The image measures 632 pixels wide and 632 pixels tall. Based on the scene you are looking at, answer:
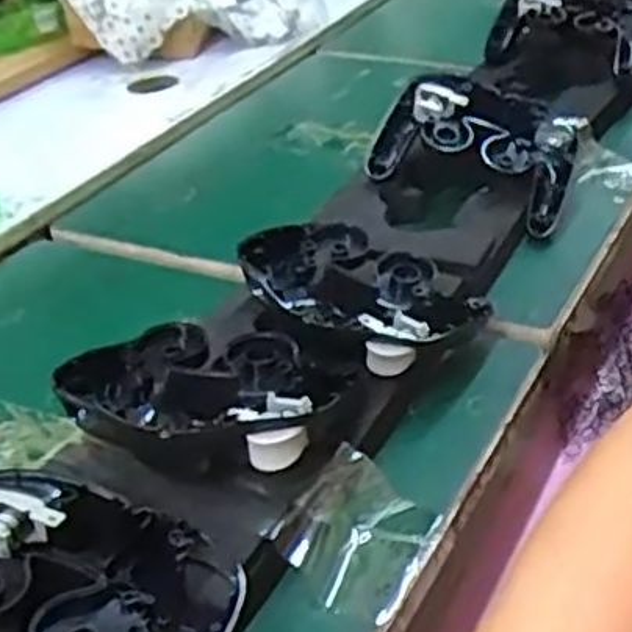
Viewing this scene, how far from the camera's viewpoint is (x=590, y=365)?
67.4cm

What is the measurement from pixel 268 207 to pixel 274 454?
377 mm

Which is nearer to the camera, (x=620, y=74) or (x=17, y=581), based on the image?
(x=17, y=581)

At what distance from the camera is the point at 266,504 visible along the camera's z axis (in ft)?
1.41

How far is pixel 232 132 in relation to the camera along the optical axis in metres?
0.88

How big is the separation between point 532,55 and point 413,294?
1.362 ft

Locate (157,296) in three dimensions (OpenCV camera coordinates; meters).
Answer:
(-0.107, -0.013, 0.666)

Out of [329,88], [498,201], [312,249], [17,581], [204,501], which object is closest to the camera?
[17,581]

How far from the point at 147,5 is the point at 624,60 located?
48.2 cm

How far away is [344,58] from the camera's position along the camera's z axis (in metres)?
1.04

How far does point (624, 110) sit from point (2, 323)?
0.53 metres

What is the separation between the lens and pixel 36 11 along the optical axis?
3.545 ft

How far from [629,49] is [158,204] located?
41.6 cm

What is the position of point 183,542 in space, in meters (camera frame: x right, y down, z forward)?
(-0.053, 0.092, 0.388)

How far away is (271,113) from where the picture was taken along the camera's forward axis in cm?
91.1

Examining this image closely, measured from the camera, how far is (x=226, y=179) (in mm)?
798

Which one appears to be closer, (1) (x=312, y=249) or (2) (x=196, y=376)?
(2) (x=196, y=376)

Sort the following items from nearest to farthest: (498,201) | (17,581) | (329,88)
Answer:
(17,581)
(498,201)
(329,88)

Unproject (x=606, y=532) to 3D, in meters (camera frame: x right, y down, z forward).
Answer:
(0.104, 0.078, 0.328)

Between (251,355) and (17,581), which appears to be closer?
(17,581)

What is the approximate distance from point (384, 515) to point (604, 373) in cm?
27.6

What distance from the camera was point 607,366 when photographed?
66.5cm

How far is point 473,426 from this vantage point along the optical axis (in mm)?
504
